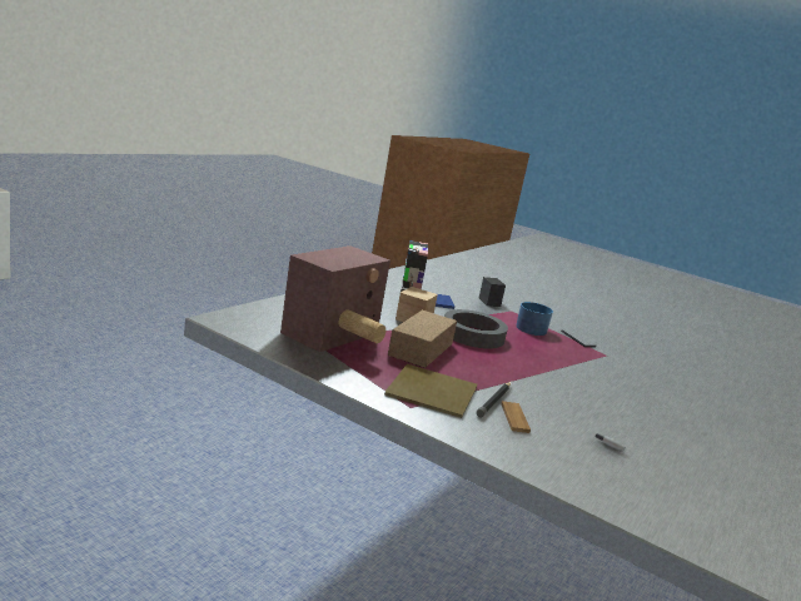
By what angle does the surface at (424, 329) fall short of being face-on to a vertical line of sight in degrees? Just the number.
0
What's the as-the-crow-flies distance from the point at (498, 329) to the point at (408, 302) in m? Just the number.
0.147
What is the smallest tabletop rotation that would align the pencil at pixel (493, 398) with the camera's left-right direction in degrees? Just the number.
63
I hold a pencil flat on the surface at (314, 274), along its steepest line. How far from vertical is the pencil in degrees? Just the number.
0
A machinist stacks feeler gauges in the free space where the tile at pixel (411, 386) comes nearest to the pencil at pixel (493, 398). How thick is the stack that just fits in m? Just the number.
0.013
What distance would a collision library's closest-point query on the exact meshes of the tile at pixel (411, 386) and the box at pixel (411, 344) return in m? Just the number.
0.014
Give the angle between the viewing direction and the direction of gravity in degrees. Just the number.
72
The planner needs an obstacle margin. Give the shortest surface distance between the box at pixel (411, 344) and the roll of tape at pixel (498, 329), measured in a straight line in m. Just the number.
0.017
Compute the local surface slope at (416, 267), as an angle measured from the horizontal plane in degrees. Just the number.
90
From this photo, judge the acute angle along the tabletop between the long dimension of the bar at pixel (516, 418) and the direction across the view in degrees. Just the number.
87
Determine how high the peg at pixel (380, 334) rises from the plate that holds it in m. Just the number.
0.061
